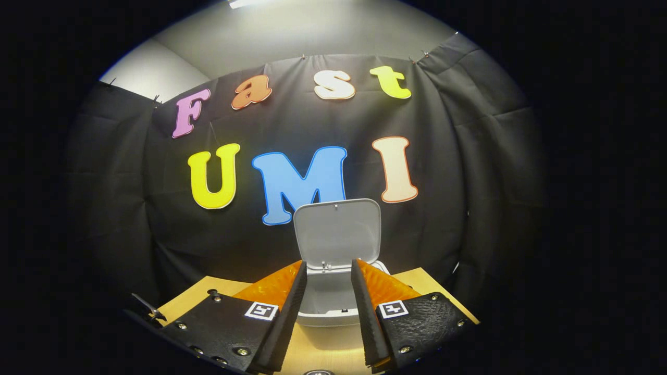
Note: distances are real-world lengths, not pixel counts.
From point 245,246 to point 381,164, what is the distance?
65.8cm

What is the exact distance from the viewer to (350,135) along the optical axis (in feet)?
1.979

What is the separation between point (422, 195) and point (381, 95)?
1.751 ft

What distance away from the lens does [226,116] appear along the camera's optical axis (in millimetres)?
563

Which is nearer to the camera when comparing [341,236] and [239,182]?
[341,236]

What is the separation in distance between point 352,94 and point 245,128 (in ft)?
1.567

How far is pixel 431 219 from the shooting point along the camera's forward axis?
0.628m

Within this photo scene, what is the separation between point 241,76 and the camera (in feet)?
1.842

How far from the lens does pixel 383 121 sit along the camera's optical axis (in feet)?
2.006

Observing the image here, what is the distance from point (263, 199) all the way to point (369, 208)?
0.407 m

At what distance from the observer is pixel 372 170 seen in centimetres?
61.2

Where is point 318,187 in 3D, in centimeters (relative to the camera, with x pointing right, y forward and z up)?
(-3.8, 59.5, 1.9)

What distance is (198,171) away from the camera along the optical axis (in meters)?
0.555

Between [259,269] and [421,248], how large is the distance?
72.4 cm

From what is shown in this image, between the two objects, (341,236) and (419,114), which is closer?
(341,236)

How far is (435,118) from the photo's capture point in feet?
1.989

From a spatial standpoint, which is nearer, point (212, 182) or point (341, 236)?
point (341, 236)

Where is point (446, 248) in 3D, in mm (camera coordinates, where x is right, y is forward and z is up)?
(573, 625, -312)

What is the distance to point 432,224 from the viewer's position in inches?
24.75

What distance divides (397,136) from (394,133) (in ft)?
0.064

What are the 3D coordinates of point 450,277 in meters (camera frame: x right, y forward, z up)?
(0.664, 0.616, -0.536)
